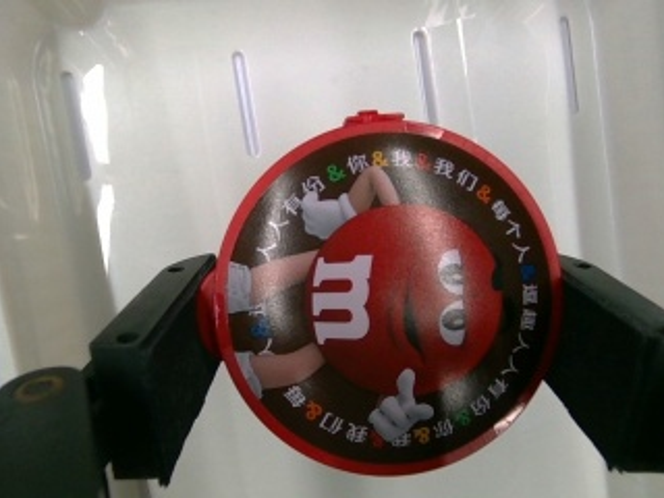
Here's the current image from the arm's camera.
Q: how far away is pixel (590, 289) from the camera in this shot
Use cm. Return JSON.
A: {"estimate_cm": 7.6}
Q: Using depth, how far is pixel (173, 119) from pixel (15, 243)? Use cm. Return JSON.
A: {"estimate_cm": 6.1}
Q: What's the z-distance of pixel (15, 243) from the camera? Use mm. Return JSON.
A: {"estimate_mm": 128}
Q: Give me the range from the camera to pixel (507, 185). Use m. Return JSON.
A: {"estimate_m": 0.077}
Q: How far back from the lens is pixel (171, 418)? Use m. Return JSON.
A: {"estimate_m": 0.071}
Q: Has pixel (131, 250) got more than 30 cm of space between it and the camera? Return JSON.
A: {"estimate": false}
